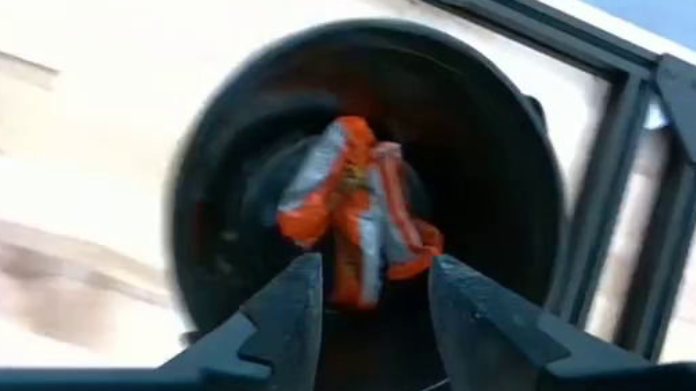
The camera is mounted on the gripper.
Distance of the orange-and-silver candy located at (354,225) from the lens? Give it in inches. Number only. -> 9.4
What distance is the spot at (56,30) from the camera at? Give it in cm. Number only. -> 25.4
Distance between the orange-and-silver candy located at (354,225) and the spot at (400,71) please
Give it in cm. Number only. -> 8.7
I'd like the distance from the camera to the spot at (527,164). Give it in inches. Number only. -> 7.0
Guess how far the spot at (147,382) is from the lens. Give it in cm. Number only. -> 3.4
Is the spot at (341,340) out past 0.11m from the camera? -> yes
